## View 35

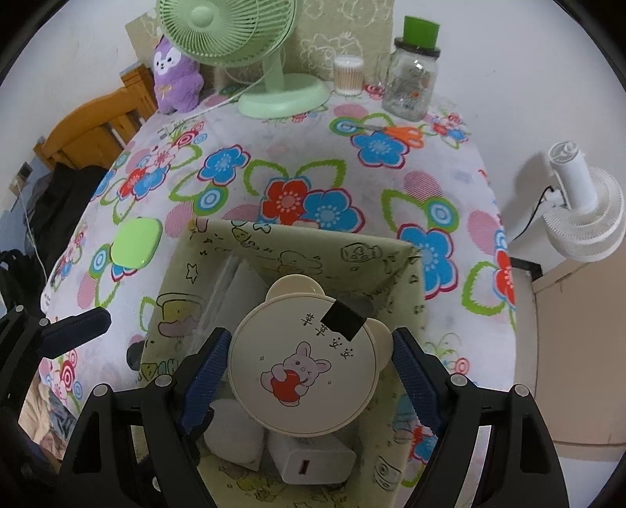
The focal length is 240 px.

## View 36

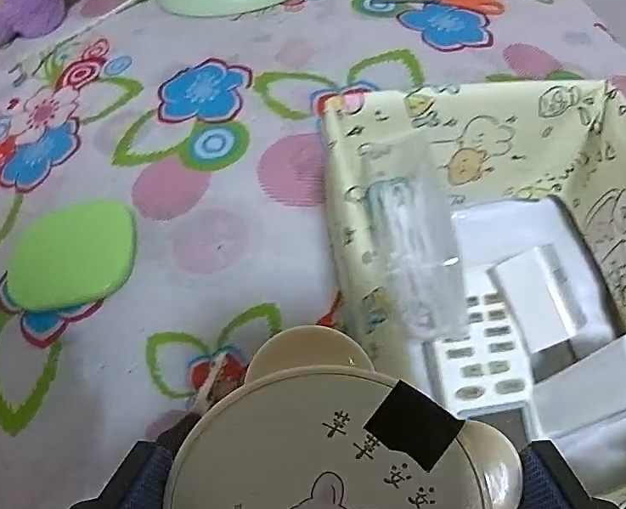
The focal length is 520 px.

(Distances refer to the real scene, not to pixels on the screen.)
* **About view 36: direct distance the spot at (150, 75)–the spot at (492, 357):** 0.354 metres.
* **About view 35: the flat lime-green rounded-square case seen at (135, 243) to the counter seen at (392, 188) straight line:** 0.338 metres.
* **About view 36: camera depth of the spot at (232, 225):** 0.316 metres.
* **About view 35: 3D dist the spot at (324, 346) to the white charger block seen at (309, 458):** 0.076 metres.
